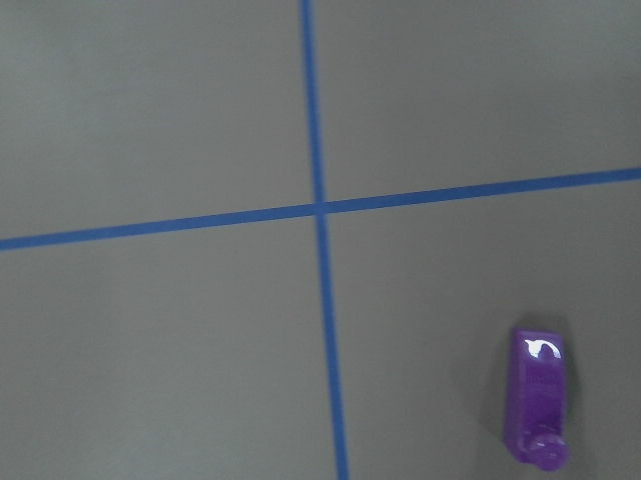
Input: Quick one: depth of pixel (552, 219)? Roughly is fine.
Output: 38 cm from the camera.
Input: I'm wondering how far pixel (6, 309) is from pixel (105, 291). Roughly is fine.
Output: Close to 10 cm.
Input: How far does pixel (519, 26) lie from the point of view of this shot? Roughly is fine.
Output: Maybe 39 cm.
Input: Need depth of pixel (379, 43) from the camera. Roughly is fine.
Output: It's roughly 40 cm from the lens.
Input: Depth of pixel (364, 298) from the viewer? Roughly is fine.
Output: Maybe 39 cm.
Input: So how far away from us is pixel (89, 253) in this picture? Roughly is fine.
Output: Somewhere near 41 cm.
